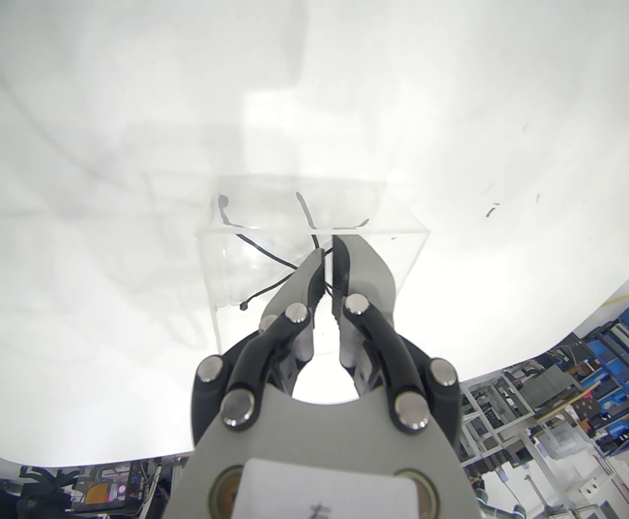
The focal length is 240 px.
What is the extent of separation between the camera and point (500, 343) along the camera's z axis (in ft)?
1.245

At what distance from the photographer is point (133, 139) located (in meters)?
0.090

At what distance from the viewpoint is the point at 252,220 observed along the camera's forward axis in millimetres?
127

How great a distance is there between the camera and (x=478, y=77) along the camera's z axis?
10.7 cm

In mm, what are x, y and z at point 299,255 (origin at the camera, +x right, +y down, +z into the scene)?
(-12, 6, 150)

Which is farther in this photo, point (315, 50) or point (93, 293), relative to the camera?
point (93, 293)

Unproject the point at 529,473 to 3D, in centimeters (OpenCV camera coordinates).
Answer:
(329.3, 360.1, 314.5)

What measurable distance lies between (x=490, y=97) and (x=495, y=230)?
4.33 inches

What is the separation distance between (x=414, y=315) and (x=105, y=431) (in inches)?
15.22

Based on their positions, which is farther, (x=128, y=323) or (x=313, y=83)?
(x=128, y=323)

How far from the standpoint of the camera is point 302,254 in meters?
0.150

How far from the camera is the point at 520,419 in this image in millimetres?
3170

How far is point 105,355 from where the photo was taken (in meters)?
0.163

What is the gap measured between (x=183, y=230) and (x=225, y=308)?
0.070 m

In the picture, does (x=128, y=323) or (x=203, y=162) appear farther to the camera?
(x=128, y=323)

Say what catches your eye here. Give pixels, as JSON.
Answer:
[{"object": "small clear plastic box", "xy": [315, 230]}]

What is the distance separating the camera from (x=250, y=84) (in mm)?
89

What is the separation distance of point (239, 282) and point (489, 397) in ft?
19.719
